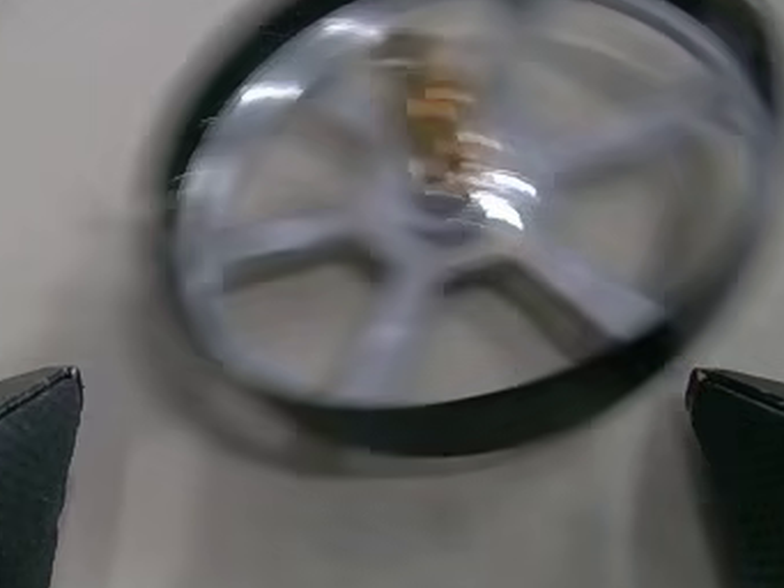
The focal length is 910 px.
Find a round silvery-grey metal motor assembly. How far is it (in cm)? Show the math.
Pixel: (467, 182)
Edges: (159, 229), (780, 140)
Span in pixels = √((780 - 159)² + (229 - 140)²) = 627 px
Real span ≈ 8.8 cm
Depth = focal length × real span / span in pixels = 910 × 8.8 / 627 = 12.8 cm
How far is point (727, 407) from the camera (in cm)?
9.1
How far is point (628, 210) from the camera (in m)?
0.122
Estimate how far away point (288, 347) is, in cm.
12.9
